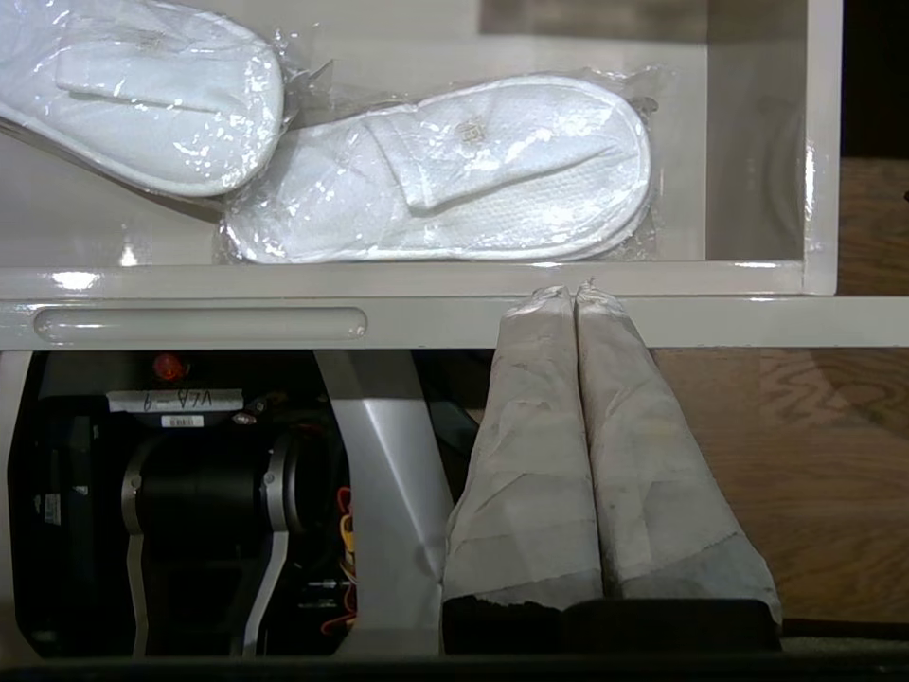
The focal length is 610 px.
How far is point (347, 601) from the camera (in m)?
0.590
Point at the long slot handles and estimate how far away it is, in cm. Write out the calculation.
Location: (198, 323)
Endpoints: (34, 329), (365, 327)
Span in pixels = sqrt((365 - 34)**2 + (329 - 327)**2) = 331 px
True span ~ 11.8 cm
Depth = focal length * true span / span in pixels = 610 * 11.8 / 331 = 21.7 cm
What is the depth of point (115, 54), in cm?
35.6
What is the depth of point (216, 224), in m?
0.404
